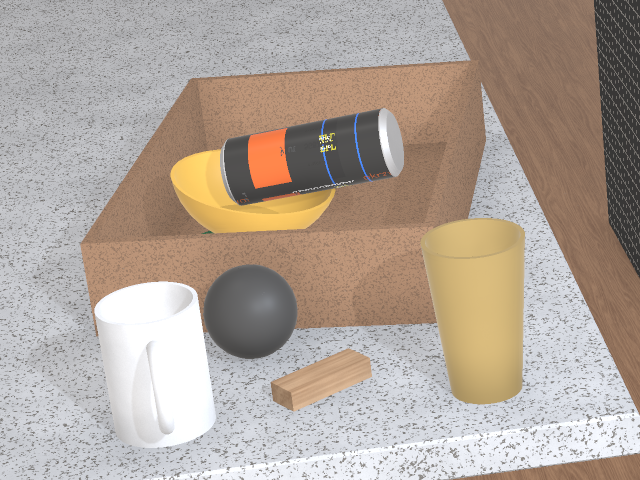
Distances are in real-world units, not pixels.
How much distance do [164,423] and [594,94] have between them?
110.80 inches

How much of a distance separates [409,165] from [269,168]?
0.814 ft

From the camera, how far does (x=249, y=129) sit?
71.49 inches

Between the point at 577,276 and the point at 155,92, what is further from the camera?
the point at 577,276

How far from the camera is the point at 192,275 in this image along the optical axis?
146.5 centimetres

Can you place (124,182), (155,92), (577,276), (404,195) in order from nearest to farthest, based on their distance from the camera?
1. (124,182)
2. (404,195)
3. (155,92)
4. (577,276)

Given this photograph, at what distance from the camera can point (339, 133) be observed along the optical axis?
4.970 ft

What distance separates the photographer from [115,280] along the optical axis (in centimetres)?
147.6

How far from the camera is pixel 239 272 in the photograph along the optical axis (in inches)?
55.39

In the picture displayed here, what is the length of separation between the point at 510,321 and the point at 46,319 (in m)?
0.407

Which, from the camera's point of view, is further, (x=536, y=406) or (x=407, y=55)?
(x=407, y=55)

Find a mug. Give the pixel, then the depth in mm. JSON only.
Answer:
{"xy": [155, 364], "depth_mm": 1269}

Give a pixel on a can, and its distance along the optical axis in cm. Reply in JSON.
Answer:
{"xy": [312, 157], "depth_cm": 151.8}

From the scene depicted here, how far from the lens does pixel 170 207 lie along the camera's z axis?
1.693m

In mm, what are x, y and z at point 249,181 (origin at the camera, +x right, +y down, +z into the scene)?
(-54, -45, 1535)

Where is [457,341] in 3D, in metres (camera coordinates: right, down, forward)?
(0.089, 0.066, 1.308)

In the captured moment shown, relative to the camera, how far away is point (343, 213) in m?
1.661

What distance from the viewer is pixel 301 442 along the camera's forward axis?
1.304 metres

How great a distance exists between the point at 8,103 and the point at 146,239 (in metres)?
0.646
